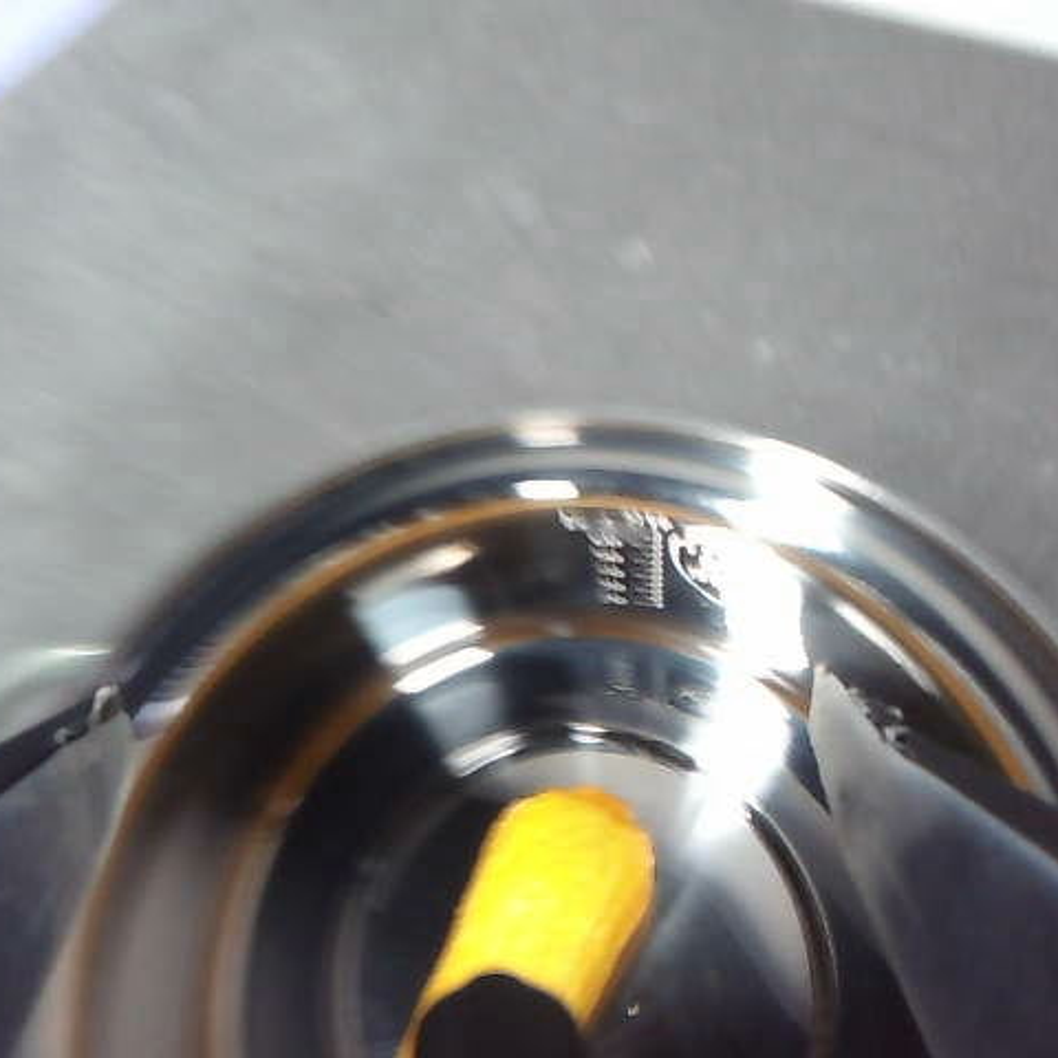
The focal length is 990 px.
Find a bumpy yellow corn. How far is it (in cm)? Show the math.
Location: (554, 909)
Endpoints: (458, 904), (617, 970)
Size in the image = √((617 - 458)² + (970 - 904)²) = 172 px
Actual size ≈ 4.2 cm
Depth = focal length × actual size / size in the image = 990 × 4.2 / 172 = 24.2 cm
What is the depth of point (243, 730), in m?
0.255
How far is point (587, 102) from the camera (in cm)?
52.1
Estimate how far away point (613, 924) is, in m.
0.236
